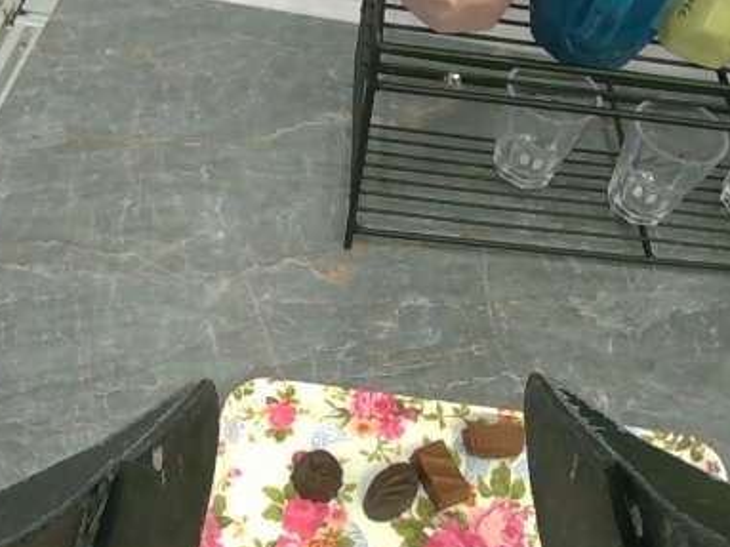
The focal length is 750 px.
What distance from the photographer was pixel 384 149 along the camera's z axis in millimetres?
566

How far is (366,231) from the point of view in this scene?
20.37 inches

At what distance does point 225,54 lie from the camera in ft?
2.003

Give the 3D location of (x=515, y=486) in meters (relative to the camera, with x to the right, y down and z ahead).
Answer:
(0.087, 0.123, 0.422)

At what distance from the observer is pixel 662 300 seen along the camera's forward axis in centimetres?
51.6

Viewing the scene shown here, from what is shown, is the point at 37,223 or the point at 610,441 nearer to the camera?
the point at 610,441

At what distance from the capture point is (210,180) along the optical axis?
53.3cm

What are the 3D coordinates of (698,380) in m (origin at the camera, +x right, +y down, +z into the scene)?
(0.219, 0.070, 0.481)

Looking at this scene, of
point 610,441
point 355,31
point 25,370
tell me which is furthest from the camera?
point 355,31

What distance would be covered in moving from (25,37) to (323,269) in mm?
327

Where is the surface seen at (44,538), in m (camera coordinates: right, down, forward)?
(-0.032, 0.026, 0.074)

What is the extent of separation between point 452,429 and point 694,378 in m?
0.172

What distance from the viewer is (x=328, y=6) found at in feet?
2.136

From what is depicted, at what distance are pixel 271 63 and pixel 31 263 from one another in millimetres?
251

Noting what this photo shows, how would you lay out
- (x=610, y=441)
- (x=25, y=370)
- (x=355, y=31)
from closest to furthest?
(x=610, y=441) → (x=25, y=370) → (x=355, y=31)

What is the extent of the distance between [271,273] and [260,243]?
0.086 feet

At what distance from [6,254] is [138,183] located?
0.098 metres

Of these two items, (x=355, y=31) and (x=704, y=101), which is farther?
(x=355, y=31)

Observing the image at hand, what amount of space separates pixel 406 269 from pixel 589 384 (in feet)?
0.462

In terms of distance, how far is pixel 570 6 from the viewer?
14.70 inches

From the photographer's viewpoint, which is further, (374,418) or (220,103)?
(220,103)

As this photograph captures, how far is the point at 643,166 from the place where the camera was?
508mm

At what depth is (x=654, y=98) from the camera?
461mm
